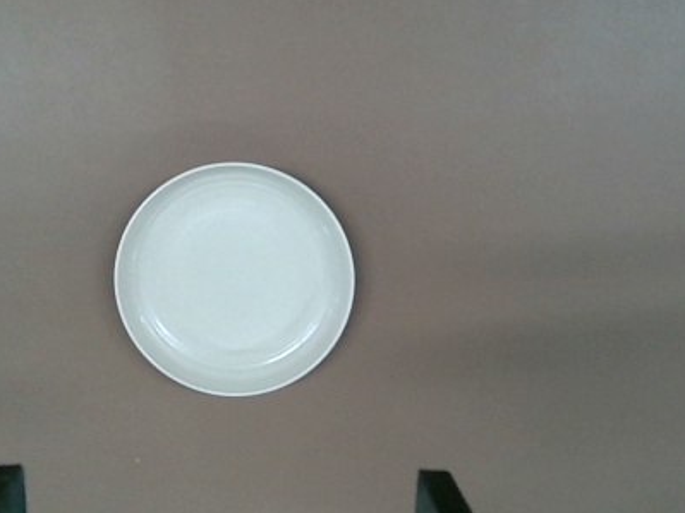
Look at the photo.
depth of the empty beige plate at (234,277): 0.57 m
